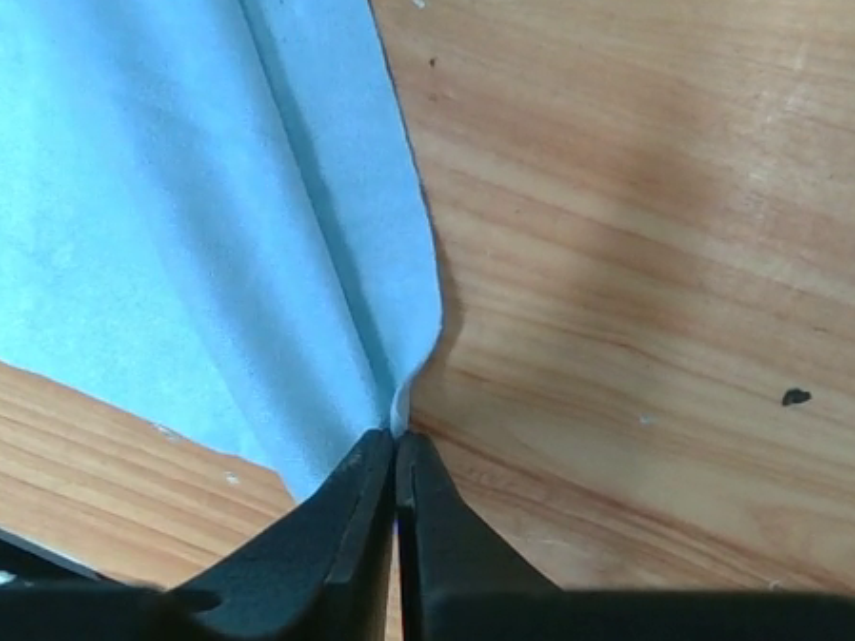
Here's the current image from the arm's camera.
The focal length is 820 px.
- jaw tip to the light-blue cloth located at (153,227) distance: 6 cm
